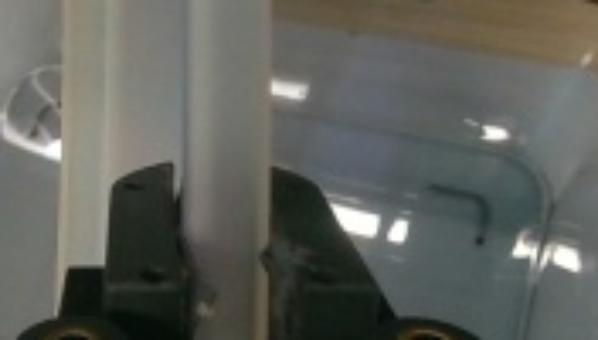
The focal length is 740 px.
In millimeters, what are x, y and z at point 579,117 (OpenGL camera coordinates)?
(99, 19, -298)

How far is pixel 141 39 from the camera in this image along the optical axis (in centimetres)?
18.0

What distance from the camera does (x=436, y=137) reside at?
0.30m

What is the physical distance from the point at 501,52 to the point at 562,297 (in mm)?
95

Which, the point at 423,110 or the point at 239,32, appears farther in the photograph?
the point at 423,110

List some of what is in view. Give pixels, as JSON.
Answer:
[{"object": "phone case", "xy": [164, 1]}]

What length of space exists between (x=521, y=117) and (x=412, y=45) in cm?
4.9

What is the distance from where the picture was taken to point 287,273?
0.08 metres

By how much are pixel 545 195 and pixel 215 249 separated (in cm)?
22.1

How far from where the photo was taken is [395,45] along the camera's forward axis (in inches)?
12.30

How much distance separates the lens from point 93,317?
7.5cm

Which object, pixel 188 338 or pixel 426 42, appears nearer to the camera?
pixel 188 338

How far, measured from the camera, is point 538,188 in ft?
0.94

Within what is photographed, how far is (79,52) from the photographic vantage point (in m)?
0.18

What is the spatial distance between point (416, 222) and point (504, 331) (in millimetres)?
47

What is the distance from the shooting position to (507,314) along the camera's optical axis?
0.890 ft

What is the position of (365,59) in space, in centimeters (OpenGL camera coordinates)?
(2.4, 4.4, -31.1)
